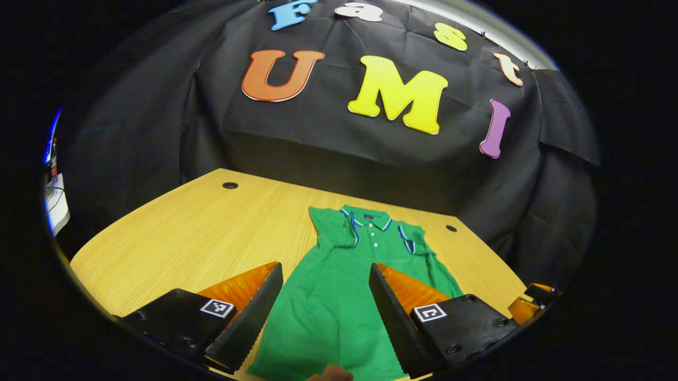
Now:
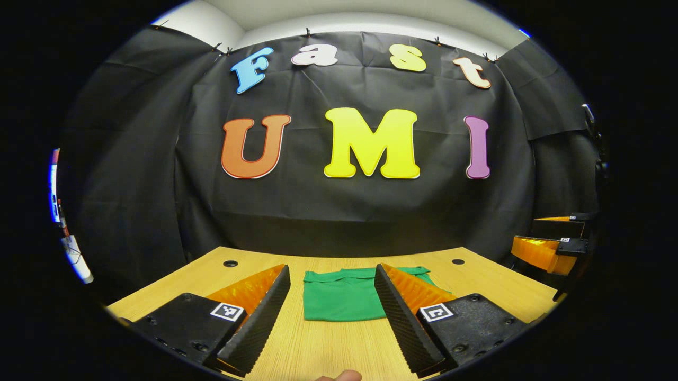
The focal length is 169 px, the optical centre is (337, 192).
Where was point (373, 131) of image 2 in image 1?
[404, 83]
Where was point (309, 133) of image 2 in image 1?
[340, 71]
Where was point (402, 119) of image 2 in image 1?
[434, 82]
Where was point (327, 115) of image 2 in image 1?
[362, 59]
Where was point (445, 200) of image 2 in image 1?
[454, 164]
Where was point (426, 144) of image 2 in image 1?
[450, 109]
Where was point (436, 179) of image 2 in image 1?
[452, 142]
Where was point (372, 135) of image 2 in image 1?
[402, 86]
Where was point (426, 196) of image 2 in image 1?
[439, 154]
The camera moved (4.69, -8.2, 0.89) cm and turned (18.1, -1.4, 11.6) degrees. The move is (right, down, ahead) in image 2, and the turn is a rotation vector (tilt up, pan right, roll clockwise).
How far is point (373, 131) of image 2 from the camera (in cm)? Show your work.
Same point in image 1: (404, 83)
Lens distortion: too large to triangulate
Estimated depth ≈ 60.5 cm
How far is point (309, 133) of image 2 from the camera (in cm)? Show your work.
Same point in image 1: (340, 71)
Lens distortion: too large to triangulate
Estimated depth ≈ 61.2 cm
